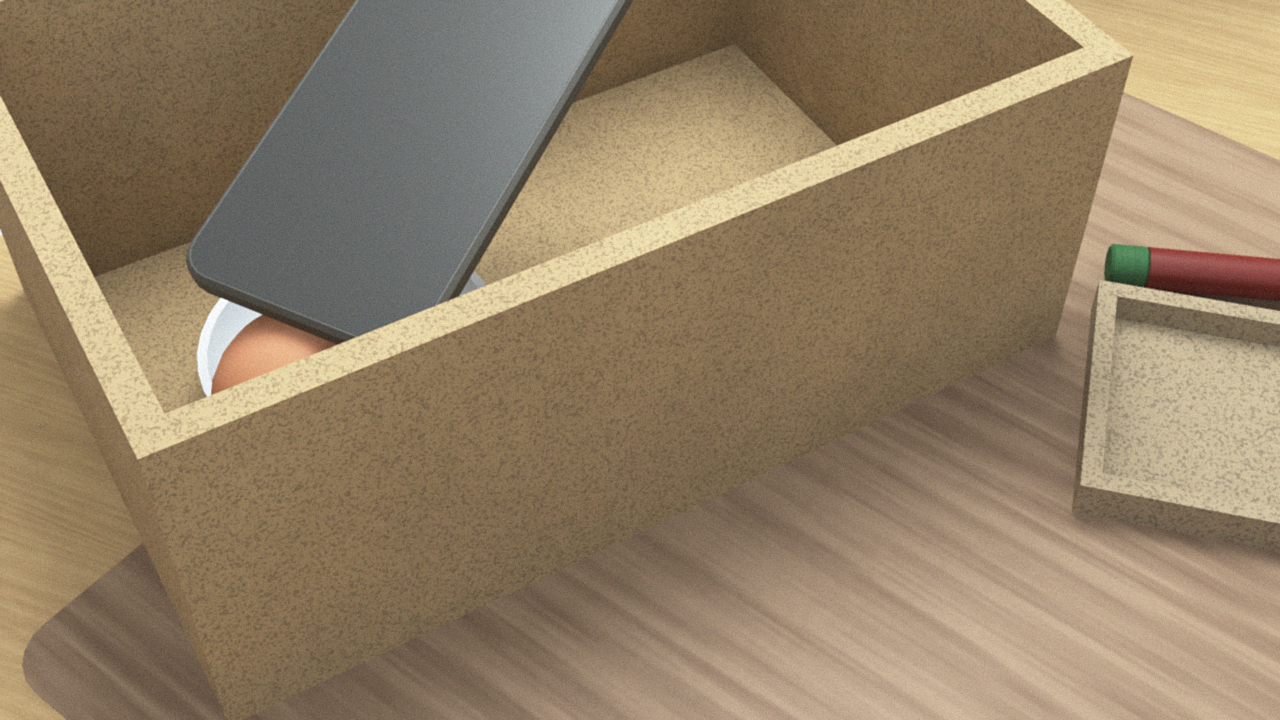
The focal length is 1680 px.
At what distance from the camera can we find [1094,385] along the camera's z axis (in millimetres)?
543

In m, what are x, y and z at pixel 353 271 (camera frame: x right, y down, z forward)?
(-0.079, -0.024, 0.460)

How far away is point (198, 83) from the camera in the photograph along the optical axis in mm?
558

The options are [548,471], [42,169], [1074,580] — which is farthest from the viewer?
[42,169]

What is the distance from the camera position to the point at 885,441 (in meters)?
0.55

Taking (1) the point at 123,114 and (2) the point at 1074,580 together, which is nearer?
(2) the point at 1074,580

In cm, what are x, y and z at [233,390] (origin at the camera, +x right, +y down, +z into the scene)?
(-9.7, 0.7, 39.9)

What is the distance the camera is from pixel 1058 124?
1.611 ft

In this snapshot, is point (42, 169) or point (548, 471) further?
point (42, 169)

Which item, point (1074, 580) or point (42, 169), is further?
point (42, 169)

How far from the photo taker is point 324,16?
0.57 metres

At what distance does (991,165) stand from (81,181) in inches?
11.73

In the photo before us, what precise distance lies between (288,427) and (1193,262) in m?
0.33

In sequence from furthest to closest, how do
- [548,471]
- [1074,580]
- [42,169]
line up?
1. [42,169]
2. [1074,580]
3. [548,471]

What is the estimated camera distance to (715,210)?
0.44 metres

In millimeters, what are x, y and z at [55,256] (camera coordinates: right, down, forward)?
(-150, -27, 429)

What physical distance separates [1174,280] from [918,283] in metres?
0.12

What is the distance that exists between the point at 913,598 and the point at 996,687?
0.121 ft

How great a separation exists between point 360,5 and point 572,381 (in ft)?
0.46

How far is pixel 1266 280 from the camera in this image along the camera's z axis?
0.58 meters

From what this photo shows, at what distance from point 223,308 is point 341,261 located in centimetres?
9.9

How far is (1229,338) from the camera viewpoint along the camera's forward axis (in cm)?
57.2

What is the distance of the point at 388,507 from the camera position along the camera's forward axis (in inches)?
17.54
